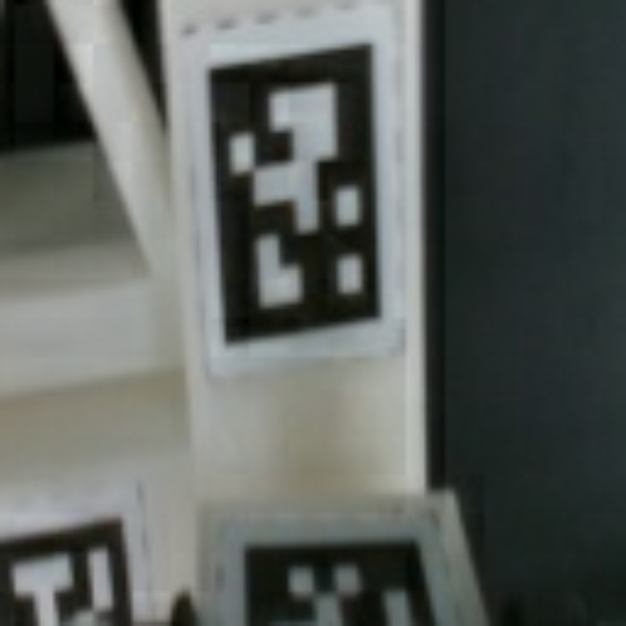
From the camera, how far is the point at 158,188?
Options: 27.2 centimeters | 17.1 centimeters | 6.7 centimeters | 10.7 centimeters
10.7 centimeters
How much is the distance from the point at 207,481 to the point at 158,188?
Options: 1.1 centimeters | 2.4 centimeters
2.4 centimeters
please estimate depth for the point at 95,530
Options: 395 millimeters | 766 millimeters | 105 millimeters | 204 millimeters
105 millimeters
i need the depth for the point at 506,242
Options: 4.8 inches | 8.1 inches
8.1 inches
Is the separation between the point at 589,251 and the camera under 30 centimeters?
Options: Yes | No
Yes
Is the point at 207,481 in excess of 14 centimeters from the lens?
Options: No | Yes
No
